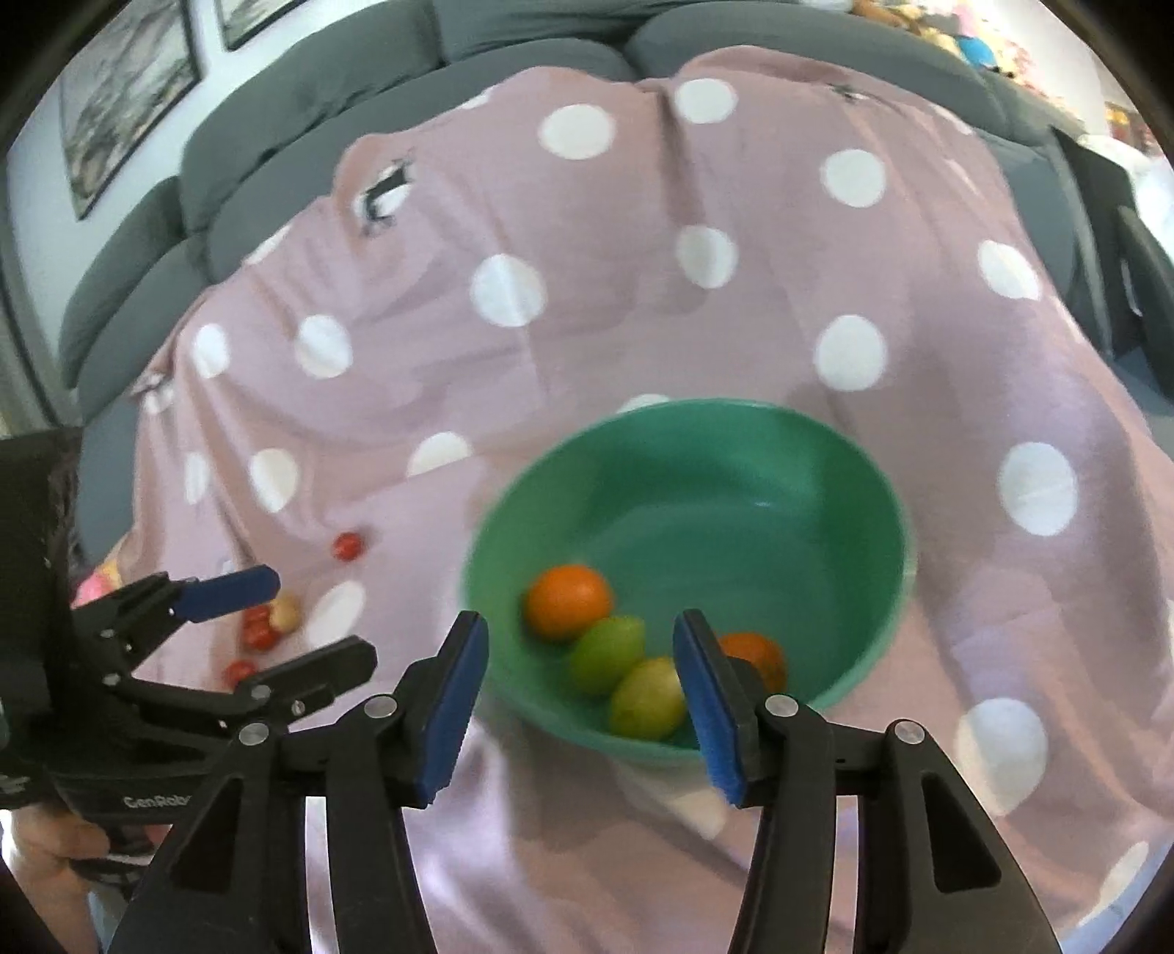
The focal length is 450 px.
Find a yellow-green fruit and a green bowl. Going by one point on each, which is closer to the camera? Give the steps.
Yellow-green fruit: at (605, 654), depth ≈ 21.2 cm
Green bowl: at (739, 511), depth ≈ 27.4 cm
Depths: 21.2 < 27.4
Closer: yellow-green fruit
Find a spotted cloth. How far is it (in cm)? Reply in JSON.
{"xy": [572, 249], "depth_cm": 37.0}
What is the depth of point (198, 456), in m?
0.415
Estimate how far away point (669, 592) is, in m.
0.260
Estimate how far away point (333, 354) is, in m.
0.391
